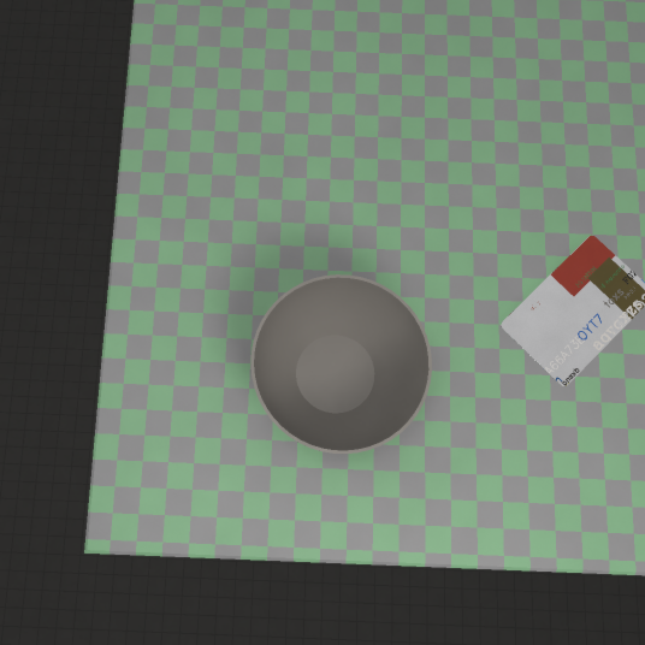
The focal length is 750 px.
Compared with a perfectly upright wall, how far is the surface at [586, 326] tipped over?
~90 deg.
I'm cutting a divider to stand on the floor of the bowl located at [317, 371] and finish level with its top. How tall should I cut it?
~5cm.
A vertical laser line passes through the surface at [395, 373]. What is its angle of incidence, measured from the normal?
~51 deg.
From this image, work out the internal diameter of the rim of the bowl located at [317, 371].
~10cm.
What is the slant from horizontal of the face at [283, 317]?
~67 deg.
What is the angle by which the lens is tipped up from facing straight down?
~12 deg.
